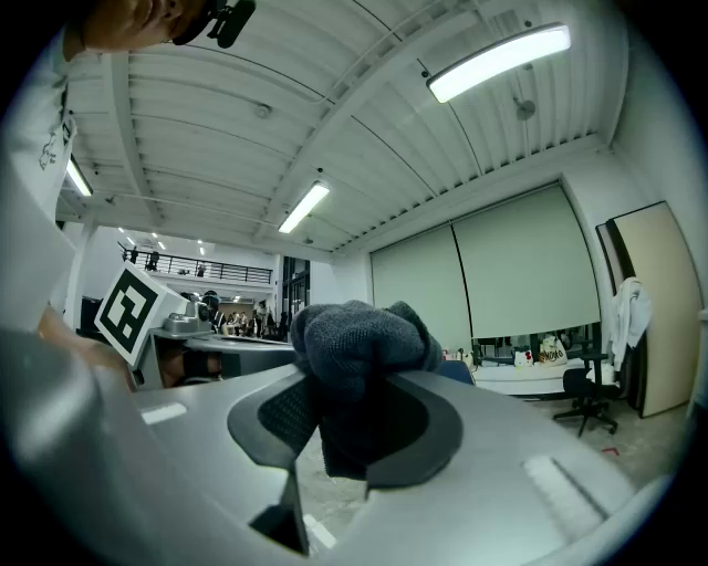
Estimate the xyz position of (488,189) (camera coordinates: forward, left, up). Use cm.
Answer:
(170.9, -181.6, 121.0)

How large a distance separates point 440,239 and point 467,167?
3.775 feet

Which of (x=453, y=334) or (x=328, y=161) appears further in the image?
(x=453, y=334)

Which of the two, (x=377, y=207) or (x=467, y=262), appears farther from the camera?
(x=377, y=207)

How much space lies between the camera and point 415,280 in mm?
2806

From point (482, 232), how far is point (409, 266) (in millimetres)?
1314

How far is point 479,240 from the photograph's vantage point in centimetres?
203.9

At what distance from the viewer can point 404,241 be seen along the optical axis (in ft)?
9.965

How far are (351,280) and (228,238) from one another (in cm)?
266.5

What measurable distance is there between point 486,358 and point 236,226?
456.8cm

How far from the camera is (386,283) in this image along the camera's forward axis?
3.262 m

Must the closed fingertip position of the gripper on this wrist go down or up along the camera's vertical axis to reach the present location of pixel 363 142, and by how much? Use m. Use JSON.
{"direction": "up", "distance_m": 1.482}

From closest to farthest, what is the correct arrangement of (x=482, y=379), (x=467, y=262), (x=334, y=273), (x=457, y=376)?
1. (x=457, y=376)
2. (x=482, y=379)
3. (x=467, y=262)
4. (x=334, y=273)

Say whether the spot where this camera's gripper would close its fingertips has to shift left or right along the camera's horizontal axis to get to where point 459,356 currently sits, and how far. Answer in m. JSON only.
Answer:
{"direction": "right", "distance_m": 1.486}

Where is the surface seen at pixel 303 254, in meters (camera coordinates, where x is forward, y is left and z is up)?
(3.802, 1.123, 0.595)

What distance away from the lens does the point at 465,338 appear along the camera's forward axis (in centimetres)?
208.4

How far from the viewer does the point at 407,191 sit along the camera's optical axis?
7.320 feet

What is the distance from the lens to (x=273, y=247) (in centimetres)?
332.2

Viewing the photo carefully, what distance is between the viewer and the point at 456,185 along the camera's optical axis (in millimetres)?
2010

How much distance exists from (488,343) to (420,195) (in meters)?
2.373

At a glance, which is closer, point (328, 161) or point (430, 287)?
point (328, 161)

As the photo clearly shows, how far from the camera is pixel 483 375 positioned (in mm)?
1623

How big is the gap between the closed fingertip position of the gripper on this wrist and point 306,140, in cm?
197.0

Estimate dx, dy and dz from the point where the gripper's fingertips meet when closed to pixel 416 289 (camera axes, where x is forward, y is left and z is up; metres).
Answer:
(2.676, -1.119, -0.098)

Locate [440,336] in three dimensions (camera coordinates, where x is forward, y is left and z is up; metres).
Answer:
(2.366, -1.383, -0.878)

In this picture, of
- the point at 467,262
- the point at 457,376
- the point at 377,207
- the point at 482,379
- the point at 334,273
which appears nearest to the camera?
the point at 457,376

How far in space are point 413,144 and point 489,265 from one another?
1.822 metres
